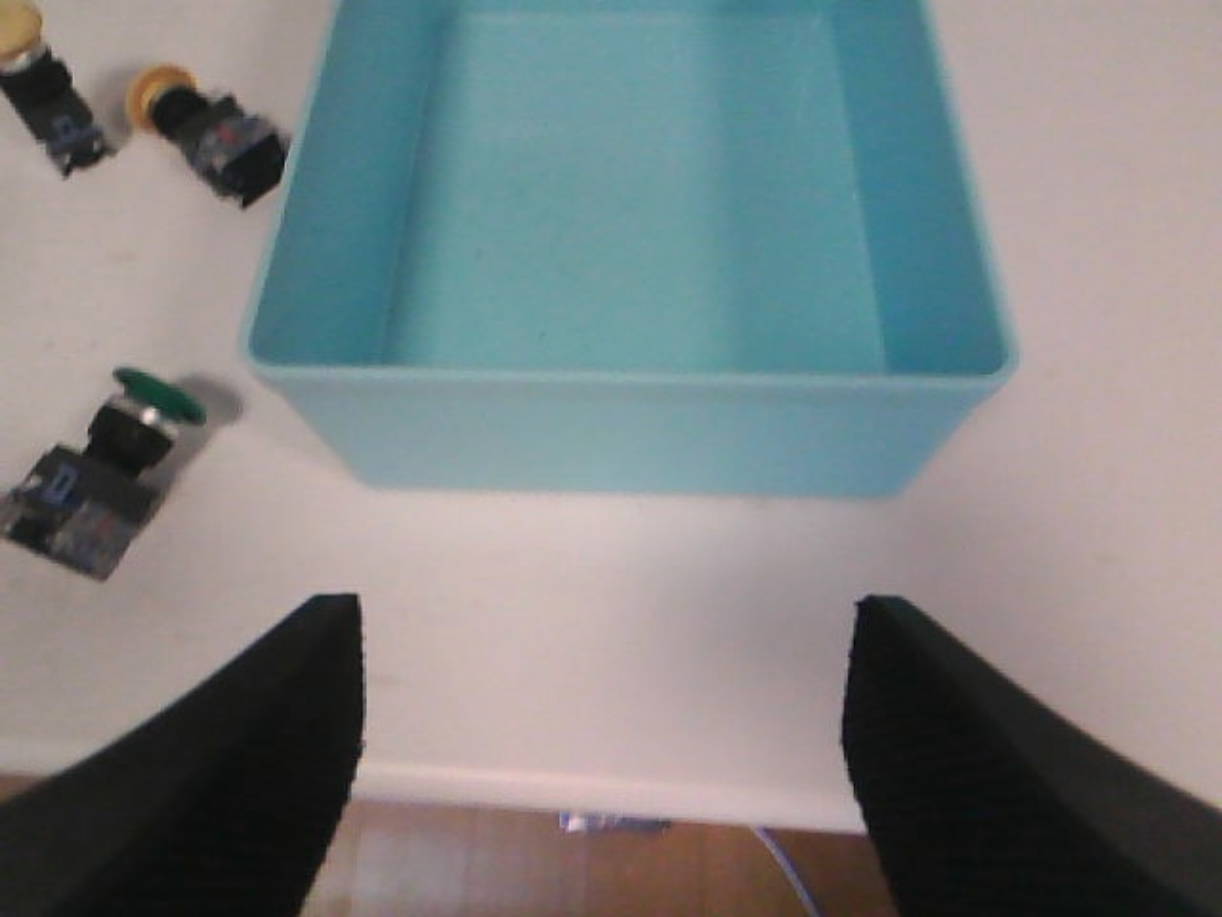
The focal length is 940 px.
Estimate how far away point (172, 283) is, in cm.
43.0
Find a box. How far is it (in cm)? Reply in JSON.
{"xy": [600, 243], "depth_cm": 43.2}
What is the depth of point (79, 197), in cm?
45.6
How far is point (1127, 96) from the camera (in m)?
0.47
